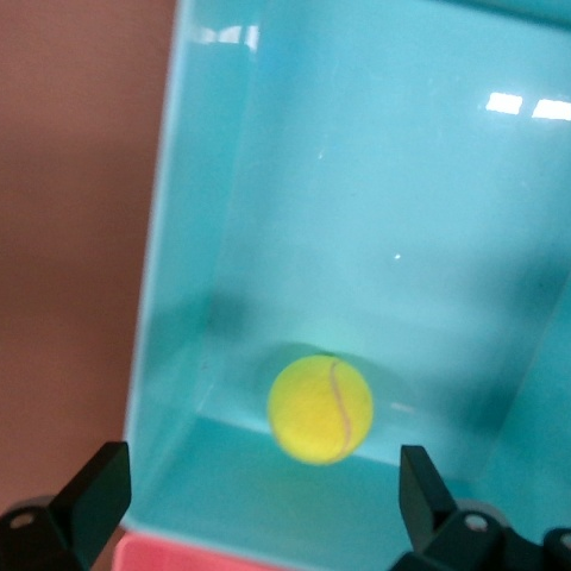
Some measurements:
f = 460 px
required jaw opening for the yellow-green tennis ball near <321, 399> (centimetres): 6.3
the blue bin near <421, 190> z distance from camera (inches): 10.9
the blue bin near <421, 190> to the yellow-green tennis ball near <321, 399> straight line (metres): 0.138
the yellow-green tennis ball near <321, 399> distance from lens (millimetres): 270
